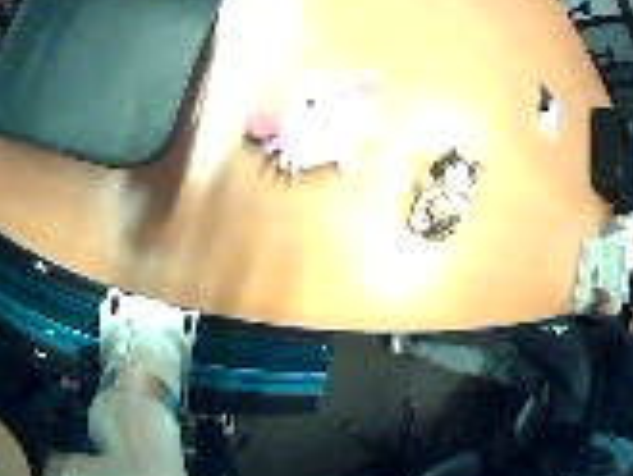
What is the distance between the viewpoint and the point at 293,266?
432 millimetres

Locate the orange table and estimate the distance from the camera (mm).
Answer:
(328, 255), 448 mm

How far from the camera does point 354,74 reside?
0.415 m

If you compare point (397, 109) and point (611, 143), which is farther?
point (611, 143)

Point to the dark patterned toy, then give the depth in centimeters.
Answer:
[443,193], 45.6 centimeters

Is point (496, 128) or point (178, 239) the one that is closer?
point (178, 239)

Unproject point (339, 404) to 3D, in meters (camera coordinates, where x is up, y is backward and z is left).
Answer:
(-0.854, -1.394, -0.074)

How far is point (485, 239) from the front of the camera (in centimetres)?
58.7

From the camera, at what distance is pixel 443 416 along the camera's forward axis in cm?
172.1

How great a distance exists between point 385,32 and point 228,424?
1061 millimetres

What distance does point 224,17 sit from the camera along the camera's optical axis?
0.335 meters

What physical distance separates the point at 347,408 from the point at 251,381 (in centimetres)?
117.1

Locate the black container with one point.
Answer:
(97, 24)

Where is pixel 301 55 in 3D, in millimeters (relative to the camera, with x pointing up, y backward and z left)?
(268, -382, 36)

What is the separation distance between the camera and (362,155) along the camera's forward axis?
0.443 meters

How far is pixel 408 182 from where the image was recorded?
48.4 centimetres

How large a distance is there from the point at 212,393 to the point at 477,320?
0.576 metres

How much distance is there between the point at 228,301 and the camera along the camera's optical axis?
40.5 centimetres

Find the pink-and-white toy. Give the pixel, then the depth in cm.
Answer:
(308, 124), 32.3 cm

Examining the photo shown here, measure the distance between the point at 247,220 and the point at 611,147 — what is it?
4.536 feet
